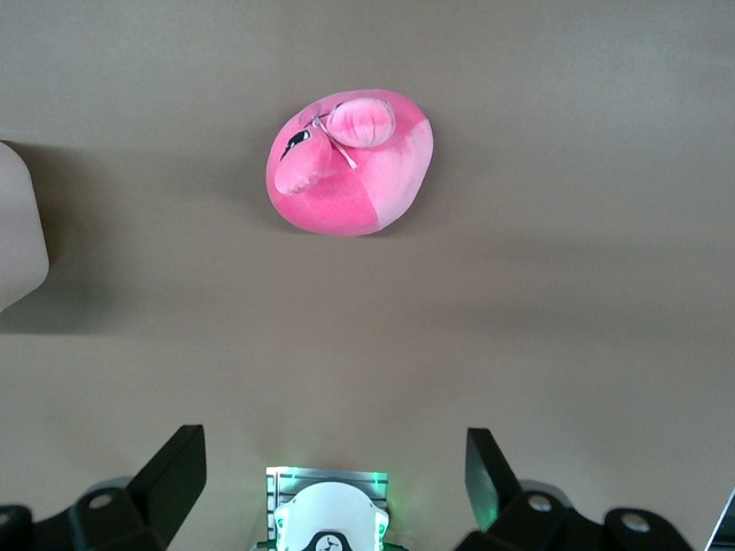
Input: Say whether the toy seen at (348, 160) is less than 40 cm from the pincer tips.
(1) No
(2) Yes
Output: (2) Yes
